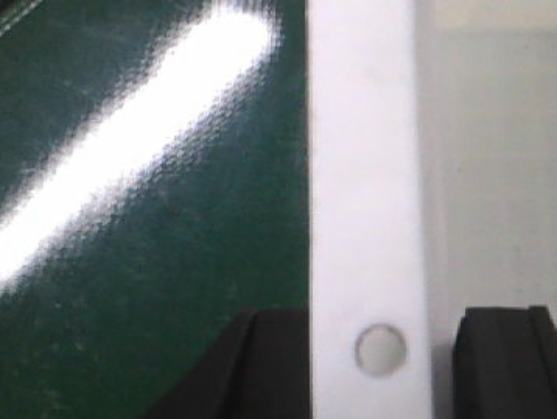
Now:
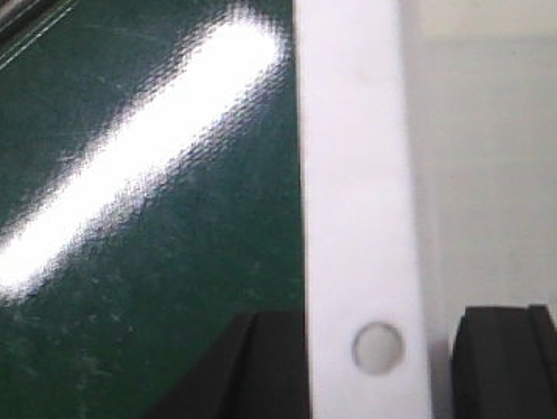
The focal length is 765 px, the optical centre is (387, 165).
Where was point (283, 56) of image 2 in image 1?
[266, 59]
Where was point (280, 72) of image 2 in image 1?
[261, 77]
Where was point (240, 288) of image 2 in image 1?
[215, 314]
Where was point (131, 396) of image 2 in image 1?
out of view
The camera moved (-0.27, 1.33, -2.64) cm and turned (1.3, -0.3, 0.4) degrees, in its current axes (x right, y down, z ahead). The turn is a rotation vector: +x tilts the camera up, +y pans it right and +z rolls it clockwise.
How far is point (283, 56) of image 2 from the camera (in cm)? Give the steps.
In image 1: (266, 59)
Lens distortion: small
With the camera's turn undone = (266, 59) rotated by (-1.3, 0.3, -0.4) degrees = (270, 78)
Shift in y = 78 - 56 = 22 px
Pixels from centre = 78 - 165 = -87 px
Depth = (focal length * move down - pixels from centre * move ahead) / shift = (765 * 1.33 - (-87) * (-2.64)) / 22 = (1017.45 - 229.68) / 22 = 787.77 / 22 = 35.8 cm
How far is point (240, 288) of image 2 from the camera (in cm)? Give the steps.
In image 1: (215, 314)
Lens distortion: small
With the camera's turn undone = (215, 314) rotated by (-1.3, 0.3, -0.4) degrees = (220, 333)
Shift in y = 333 - 288 = 45 px
Pixels from centre = 333 - 165 = 168 px
Depth = (focal length * move down - pixels from centre * move ahead) / shift = (765 * 1.33 - 168 * (-2.64)) / 45 = (1017.45 - (-443.52)) / 45 = 1460.97 / 45 = 32.5 cm
